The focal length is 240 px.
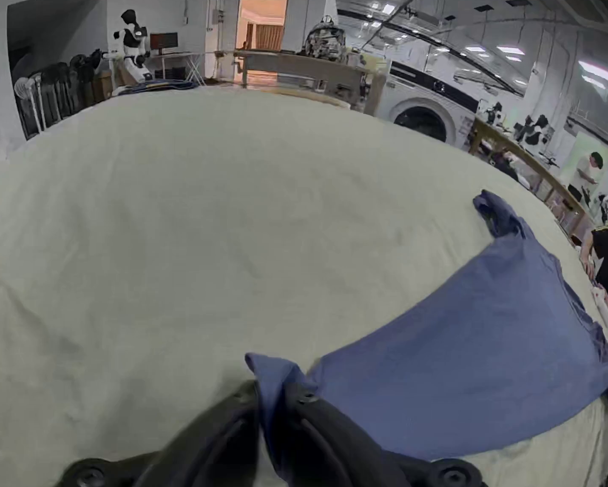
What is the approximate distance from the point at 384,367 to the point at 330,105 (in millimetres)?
882

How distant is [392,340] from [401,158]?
1.426ft

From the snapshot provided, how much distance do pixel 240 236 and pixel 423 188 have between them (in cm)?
33.5

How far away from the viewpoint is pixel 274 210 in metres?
0.241

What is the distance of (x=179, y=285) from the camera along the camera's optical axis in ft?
0.510

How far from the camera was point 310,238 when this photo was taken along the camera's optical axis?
22.5 cm

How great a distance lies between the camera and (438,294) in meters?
0.214

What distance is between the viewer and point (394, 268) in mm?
223

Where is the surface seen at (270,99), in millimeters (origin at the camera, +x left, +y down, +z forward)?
(90, -455, 678)

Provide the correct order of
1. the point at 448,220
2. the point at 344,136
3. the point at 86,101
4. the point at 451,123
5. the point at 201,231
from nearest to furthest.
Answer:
the point at 201,231 < the point at 448,220 < the point at 344,136 < the point at 451,123 < the point at 86,101

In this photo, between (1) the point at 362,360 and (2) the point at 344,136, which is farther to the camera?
(2) the point at 344,136

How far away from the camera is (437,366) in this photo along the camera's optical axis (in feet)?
0.531

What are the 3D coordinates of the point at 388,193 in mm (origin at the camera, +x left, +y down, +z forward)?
(-121, -72, 333)

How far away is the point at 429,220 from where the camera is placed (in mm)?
312

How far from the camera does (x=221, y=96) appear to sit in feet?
2.041

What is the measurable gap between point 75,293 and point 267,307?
0.494 feet

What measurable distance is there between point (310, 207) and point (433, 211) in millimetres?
206

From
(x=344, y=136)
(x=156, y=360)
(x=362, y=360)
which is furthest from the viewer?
(x=344, y=136)

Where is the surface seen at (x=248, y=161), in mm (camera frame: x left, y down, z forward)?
(70, -110, 308)

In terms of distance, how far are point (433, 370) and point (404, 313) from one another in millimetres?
53

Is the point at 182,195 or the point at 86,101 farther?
the point at 86,101

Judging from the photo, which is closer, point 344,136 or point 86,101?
point 344,136

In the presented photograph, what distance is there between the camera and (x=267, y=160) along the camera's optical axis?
320mm
